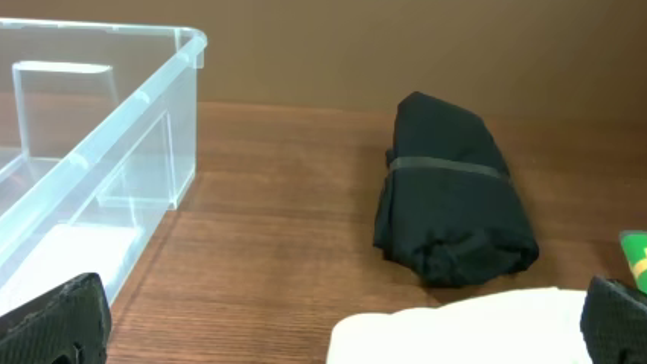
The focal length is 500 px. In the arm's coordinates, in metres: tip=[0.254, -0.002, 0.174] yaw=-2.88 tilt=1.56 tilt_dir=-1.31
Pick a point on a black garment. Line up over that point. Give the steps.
Black garment: pixel (455, 233)
Spot straight below the gripper: below the image
Offset right in the image ≈ 0.076 m
Offset up in the image ≈ 0.208 m
Image right, in the arm's axes = (cos(yaw), sin(yaw)) = (cos(-2.88), sin(-2.88)) = (-0.966, -0.259)
Image up, in the arm's axes = (-sin(yaw), cos(yaw)) = (0.259, -0.966)
Move = offset right · image right + offset up · image up = 0.076 · (-0.966, -0.259) + 0.208 · (0.259, -0.966) = (-0.020, -0.221) m
New position = tip + move = (0.254, -0.002) + (-0.020, -0.221) = (0.234, -0.223) m
Length of the move = √((-0.020)² + (-0.221)²) = 0.222 m
Lined up to begin with (within 0.02 m)? 0.222 ≥ 0.02, so no
